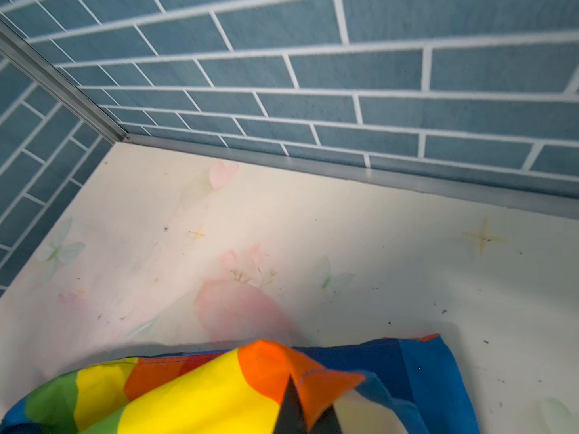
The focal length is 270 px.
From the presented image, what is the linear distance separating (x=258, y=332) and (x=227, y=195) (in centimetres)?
18.2

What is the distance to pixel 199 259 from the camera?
1.139 feet

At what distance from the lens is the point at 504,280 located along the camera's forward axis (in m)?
0.218

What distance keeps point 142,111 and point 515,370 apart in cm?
59.0

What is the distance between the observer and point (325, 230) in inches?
11.82

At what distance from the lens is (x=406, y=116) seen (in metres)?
0.245

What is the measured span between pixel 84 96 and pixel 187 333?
0.484m

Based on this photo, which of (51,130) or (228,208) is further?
(51,130)

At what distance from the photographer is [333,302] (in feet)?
0.857

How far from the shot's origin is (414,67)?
0.670 feet

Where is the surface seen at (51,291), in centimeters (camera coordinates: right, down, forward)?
(-36.3, 10.7, 42.5)

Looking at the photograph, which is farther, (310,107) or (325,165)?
(325,165)

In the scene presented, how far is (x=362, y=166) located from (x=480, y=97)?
0.150m

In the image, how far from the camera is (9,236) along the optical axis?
505 millimetres

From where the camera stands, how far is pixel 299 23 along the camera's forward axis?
21.8 centimetres

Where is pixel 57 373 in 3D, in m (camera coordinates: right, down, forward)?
(-0.291, 0.185, 0.346)

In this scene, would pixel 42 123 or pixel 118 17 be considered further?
pixel 42 123

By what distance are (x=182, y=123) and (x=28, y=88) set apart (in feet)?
0.918

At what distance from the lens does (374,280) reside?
256 mm

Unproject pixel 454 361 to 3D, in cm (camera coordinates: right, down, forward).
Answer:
(13.0, 10.6, 20.1)

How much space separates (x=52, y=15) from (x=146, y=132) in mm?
211

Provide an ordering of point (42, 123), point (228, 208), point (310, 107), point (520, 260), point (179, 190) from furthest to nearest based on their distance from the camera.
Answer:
point (42, 123) > point (179, 190) > point (228, 208) > point (310, 107) > point (520, 260)

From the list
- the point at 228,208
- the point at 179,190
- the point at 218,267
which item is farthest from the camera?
the point at 179,190
